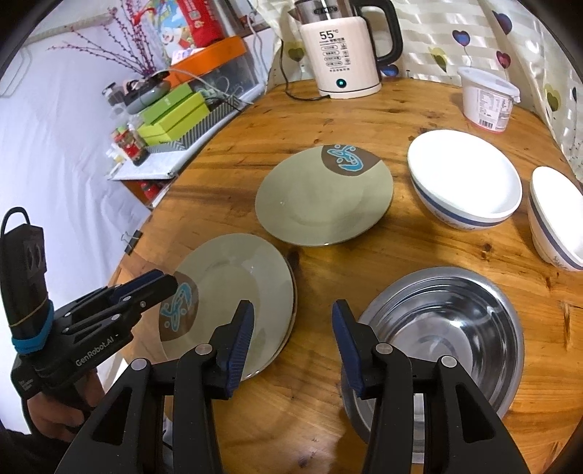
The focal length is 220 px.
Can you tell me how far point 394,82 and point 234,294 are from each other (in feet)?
1.77

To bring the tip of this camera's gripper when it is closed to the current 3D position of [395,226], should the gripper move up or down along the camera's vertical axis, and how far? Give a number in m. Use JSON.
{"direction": "up", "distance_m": 0.057}

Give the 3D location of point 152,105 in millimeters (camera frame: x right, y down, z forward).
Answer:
(-364, -373, 417)

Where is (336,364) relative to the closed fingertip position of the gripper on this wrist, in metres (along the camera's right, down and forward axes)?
(0.034, 0.053, 0.023)

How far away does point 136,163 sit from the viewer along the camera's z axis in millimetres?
595

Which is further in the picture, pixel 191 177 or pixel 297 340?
pixel 191 177

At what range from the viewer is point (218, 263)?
0.738ft

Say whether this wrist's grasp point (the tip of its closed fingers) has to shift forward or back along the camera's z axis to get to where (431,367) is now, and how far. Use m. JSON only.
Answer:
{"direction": "back", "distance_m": 0.063}

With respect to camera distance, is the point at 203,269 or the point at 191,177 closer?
the point at 203,269

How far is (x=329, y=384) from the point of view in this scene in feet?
0.48

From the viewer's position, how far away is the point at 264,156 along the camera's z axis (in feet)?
1.08

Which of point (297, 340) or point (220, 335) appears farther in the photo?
point (297, 340)

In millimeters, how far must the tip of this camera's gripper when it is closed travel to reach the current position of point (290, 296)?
40

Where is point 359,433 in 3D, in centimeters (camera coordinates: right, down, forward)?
(3.9, 10.5, 9.0)

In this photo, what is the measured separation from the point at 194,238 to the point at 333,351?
224 mm

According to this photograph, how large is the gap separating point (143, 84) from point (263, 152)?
0.48 metres

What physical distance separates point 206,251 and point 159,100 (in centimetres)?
50.7

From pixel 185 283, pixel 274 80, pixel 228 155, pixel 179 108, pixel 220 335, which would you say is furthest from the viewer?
pixel 274 80

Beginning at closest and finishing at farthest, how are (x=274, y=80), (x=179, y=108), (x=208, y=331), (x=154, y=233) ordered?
1. (x=208, y=331)
2. (x=154, y=233)
3. (x=179, y=108)
4. (x=274, y=80)

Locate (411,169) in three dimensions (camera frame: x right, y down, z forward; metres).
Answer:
(0.096, -0.062, 0.152)

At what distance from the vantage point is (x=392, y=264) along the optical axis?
7.04 inches

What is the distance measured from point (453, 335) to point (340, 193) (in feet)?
0.57

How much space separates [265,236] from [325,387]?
161 millimetres

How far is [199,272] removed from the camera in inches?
8.86

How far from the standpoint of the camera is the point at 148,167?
54.3 centimetres

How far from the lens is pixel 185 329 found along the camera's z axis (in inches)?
7.55

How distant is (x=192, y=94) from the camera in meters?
0.47
